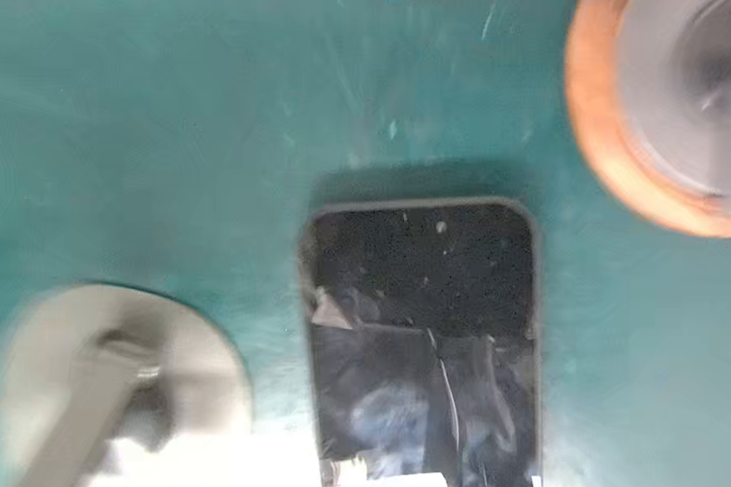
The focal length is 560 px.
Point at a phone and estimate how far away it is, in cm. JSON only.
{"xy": [420, 275], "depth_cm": 17.9}
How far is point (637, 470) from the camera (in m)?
0.190
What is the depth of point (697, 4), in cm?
15.6
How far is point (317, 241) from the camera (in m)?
0.179
